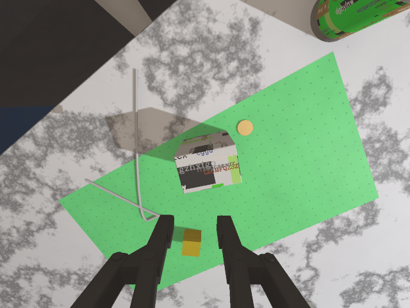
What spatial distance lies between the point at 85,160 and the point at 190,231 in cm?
21.1

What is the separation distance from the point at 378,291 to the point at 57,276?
2.103 ft

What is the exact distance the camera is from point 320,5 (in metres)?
0.23

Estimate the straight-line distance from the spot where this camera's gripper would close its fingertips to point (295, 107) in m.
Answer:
0.24

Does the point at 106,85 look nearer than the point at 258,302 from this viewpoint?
Yes

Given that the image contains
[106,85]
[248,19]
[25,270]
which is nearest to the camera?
[248,19]

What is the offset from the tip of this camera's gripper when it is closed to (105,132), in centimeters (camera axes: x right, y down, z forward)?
(-14.7, -7.9, 16.4)

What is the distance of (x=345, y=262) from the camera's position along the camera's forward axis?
1.177ft

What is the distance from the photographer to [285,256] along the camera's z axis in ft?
1.17

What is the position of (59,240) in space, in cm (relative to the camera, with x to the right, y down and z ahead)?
(-26.9, 15.9, 34.7)

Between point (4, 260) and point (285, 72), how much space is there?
599 mm

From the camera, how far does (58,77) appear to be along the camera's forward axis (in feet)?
2.68

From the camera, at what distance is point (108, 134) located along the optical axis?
292 mm

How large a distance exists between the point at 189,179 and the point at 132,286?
0.32 metres

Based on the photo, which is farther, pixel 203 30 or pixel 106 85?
pixel 106 85

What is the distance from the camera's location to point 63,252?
35.5cm

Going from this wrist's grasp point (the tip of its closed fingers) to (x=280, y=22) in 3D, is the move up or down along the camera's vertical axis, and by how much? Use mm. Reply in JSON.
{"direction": "up", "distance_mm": 221}

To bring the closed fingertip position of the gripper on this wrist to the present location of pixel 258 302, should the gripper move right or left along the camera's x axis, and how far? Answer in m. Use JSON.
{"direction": "right", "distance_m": 0.118}

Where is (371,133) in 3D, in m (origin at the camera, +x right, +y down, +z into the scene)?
(0.256, -0.032, 0.290)

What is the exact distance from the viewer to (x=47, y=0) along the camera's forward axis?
49.6 cm

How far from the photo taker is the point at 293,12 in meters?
0.25

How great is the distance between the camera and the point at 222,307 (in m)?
0.39

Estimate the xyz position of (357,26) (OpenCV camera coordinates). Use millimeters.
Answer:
(164, -136, 202)

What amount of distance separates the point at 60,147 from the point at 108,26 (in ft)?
2.21

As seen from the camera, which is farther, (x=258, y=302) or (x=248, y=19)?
(x=258, y=302)

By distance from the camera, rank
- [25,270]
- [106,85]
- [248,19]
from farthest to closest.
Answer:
[25,270] → [106,85] → [248,19]

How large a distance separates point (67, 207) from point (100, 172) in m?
0.10
